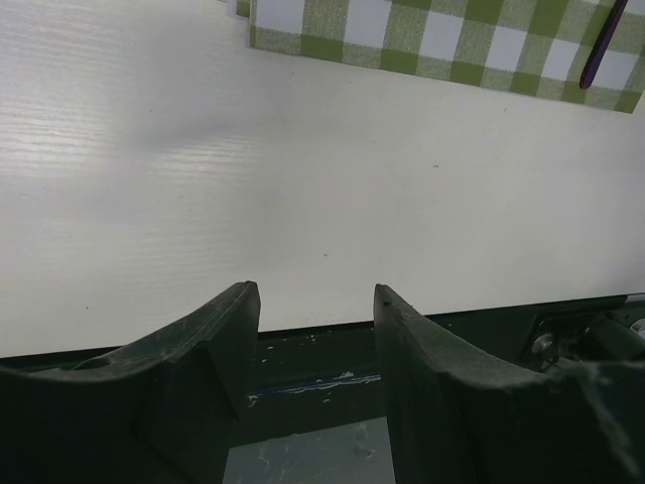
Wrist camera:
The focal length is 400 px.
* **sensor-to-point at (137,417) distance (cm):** 5.8
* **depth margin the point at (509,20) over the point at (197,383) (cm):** 16.4
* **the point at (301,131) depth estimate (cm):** 24.3
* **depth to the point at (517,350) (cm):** 45.2
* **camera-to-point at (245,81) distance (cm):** 21.8
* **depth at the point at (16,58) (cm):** 18.2
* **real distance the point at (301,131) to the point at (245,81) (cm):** 4.4
